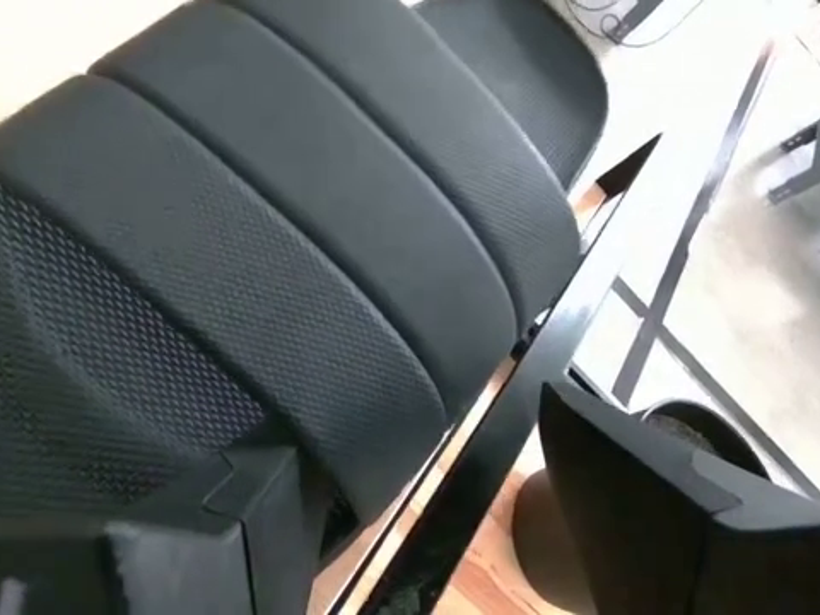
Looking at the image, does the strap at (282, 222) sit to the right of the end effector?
nope
